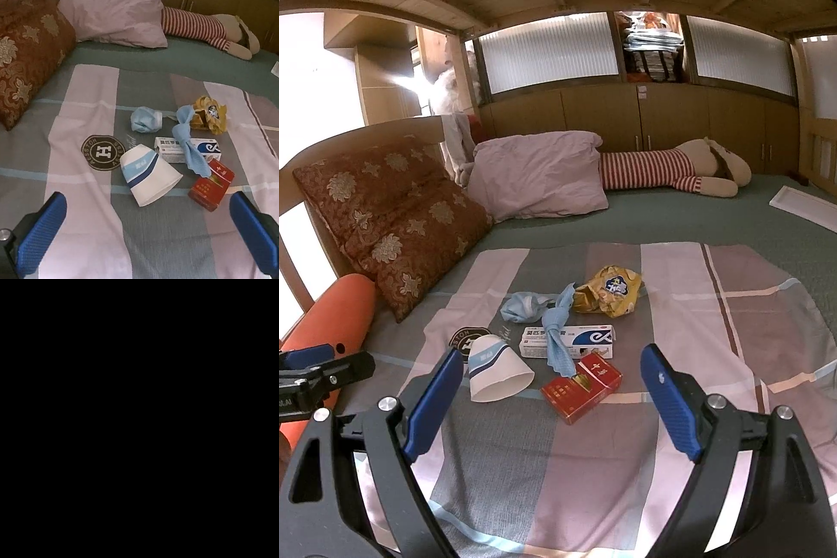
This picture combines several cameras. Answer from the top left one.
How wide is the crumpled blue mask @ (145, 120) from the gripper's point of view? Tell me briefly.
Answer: Looks like 2.5 inches.
